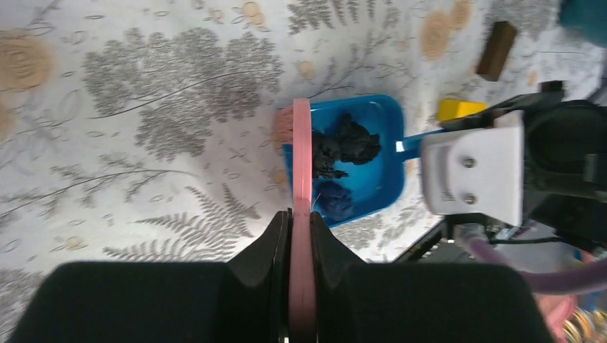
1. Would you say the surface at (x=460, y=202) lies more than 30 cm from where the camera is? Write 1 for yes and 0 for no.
0
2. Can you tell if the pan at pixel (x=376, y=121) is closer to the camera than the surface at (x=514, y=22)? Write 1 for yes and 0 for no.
1
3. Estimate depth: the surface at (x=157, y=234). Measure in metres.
0.236 m.
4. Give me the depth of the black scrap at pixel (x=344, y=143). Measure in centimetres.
26.9 cm.
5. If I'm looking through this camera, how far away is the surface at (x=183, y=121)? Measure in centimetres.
22.0 cm.
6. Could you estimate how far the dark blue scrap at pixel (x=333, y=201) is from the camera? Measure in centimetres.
29.0 cm.
